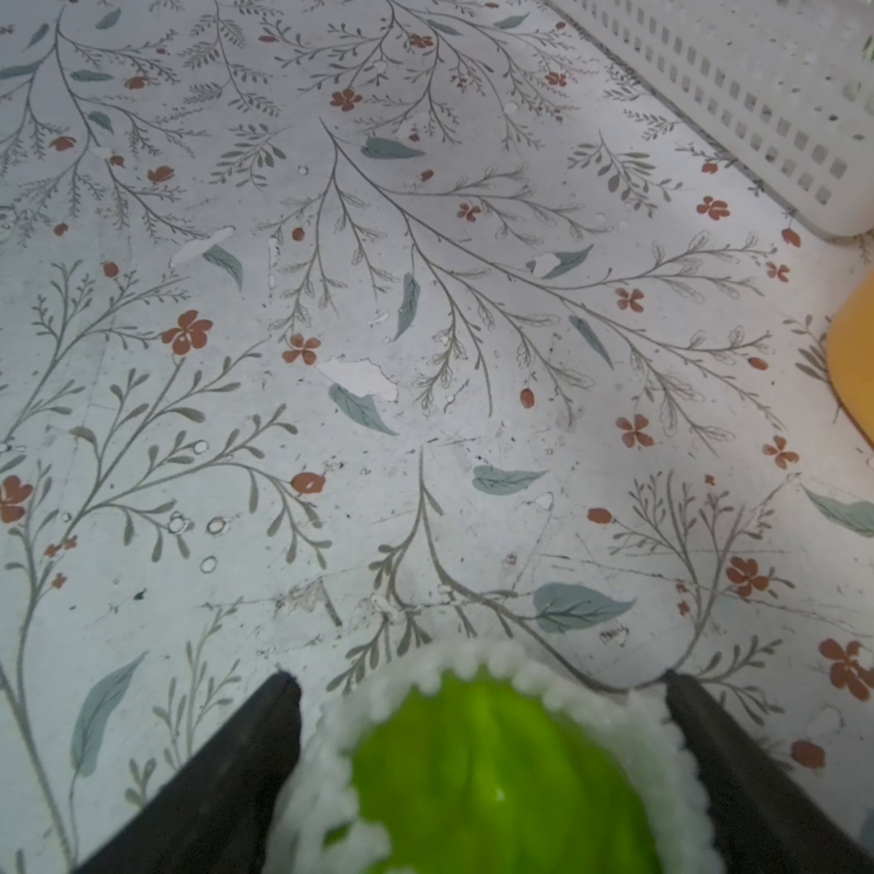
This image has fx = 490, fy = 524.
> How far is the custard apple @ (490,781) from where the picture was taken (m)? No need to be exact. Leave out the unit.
0.08
